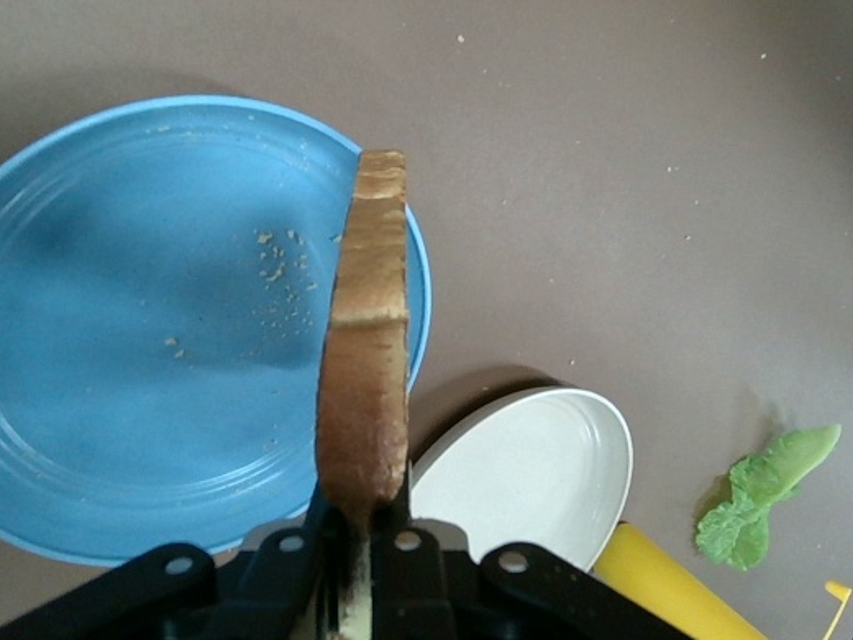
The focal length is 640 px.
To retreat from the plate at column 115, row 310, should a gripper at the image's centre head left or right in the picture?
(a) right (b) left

a

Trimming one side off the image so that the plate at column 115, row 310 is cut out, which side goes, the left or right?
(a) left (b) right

a

